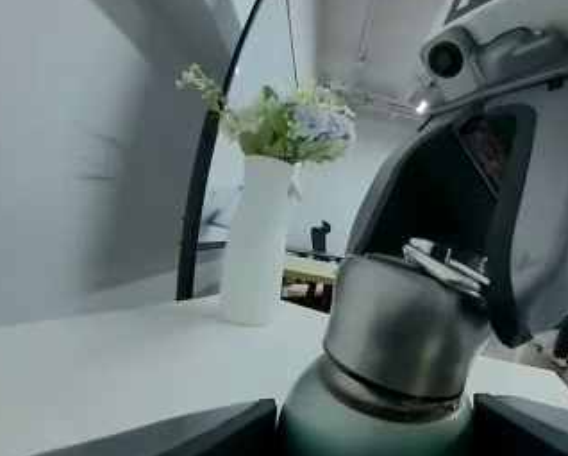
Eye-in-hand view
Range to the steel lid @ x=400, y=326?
about 67 mm
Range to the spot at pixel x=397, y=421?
about 63 mm
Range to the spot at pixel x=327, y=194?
about 5236 mm
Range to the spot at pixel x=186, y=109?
about 1095 mm
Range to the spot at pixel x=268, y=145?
about 388 mm
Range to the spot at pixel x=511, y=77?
about 79 mm
